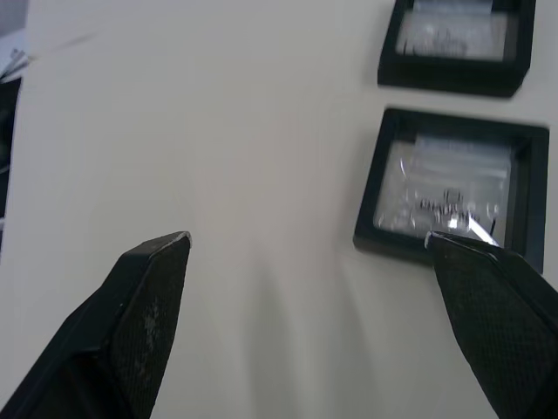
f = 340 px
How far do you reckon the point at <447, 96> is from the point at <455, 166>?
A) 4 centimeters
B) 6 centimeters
A
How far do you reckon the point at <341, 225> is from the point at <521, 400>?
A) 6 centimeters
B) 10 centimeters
B
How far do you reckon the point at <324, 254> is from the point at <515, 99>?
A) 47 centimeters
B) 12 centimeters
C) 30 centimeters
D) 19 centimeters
B
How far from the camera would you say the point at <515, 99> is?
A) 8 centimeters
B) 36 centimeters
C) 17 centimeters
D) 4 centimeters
C
